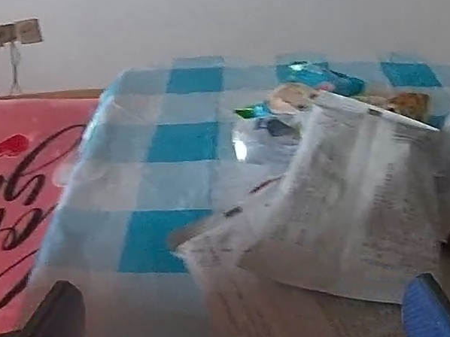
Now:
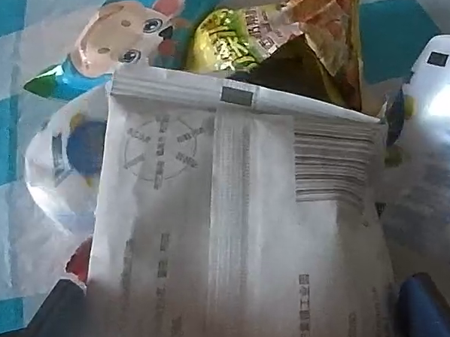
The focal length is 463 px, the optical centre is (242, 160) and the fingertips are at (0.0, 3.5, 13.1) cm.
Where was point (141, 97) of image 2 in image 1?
[323, 105]
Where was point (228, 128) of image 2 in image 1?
[368, 118]
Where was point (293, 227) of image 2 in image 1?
[390, 149]
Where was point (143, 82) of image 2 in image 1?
[331, 101]
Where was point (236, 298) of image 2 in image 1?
[360, 169]
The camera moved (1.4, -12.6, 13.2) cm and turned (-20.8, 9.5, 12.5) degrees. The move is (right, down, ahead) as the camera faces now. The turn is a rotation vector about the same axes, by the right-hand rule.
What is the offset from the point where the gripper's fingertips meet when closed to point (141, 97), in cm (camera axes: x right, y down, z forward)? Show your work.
Same point in image 1: (323, 105)
Lens distortion: small
Without the rotation = (323, 105) rotated by (20.8, -9.5, -12.5) degrees = (215, -89)
Parallax in y = -89 − 97 = -186 px
Pixels from centre = -89 − 160 = -249 px
Depth = (focal length × move down − pixels from centre × move ahead) ÷ parallax = (463 × (-12.6) − (-249) × 13.2) ÷ (-186) = (-5833.8 − (-3286.8)) ÷ (-186) = -2547 ÷ (-186) = 13.7 cm
Right of the camera = (x − centre x) × depth ÷ focal length = (141 − 242) × 13.7 ÷ 463 = -3.0 cm
Down from the camera = (y − centre y) × depth ÷ focal length = (97 − 160) × 13.7 ÷ 463 = -1.9 cm
From the fingertips = (right, down, depth) − fingertips = (-3.0, -1.9, 13.7) − (0.0, 3.5, 13.1) = (-3.0, -5.4, 0.6) cm
Between the fingers? no
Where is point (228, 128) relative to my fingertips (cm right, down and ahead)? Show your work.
Same point in image 1: (368, 118)
Lens distortion: small
Without the rotation = (368, 118) rotated by (20.8, -9.5, -12.5) degrees = (265, -82)
Parallax in y = -82 − 128 = -210 px
Pixels from centre = -82 − 160 = -242 px
Depth = (focal length × move down − pixels from centre × move ahead) ÷ parallax = (463 × (-12.6) − (-242) × 13.2) ÷ (-210) = (-5833.8 − (-3194.4)) ÷ (-210) = -2639.4 ÷ (-210) = 12.6 cm
Right of the camera = (x − centre x) × depth ÷ focal length = (228 − 242) × 12.6 ÷ 463 = -0.4 cm
Down from the camera = (y − centre y) × depth ÷ focal length = (128 − 160) × 12.6 ÷ 463 = -0.9 cm
From the fingertips = (right, down, depth) − fingertips = (-0.4, -0.9, 12.6) − (0.0, 3.5, 13.1) = (-0.4, -4.4, -0.5) cm
Between the fingers? no
